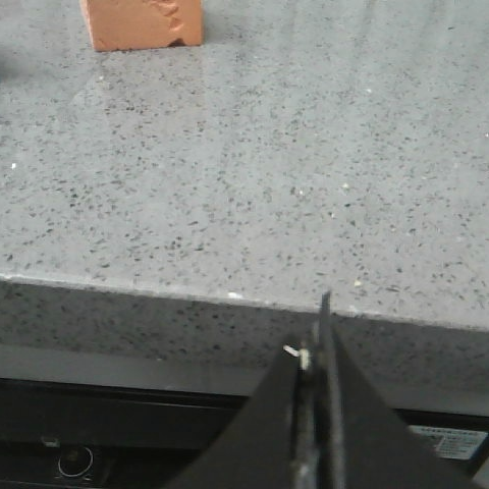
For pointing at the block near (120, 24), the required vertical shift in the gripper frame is up.
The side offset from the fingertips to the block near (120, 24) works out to 10.6 cm left.
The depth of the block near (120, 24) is 28.3 cm.
